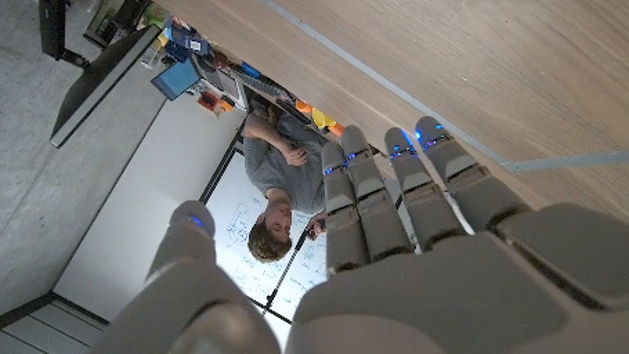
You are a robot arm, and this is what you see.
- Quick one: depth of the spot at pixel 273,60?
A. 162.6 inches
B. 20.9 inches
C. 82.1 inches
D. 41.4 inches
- B. 20.9 inches
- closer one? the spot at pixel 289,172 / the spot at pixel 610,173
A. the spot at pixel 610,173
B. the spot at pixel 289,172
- A. the spot at pixel 610,173
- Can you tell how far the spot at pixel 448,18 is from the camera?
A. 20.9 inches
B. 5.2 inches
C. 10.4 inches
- C. 10.4 inches
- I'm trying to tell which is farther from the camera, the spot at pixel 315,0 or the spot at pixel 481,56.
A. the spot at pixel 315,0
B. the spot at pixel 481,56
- A. the spot at pixel 315,0
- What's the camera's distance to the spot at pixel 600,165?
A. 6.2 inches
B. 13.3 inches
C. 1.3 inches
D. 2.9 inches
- B. 13.3 inches
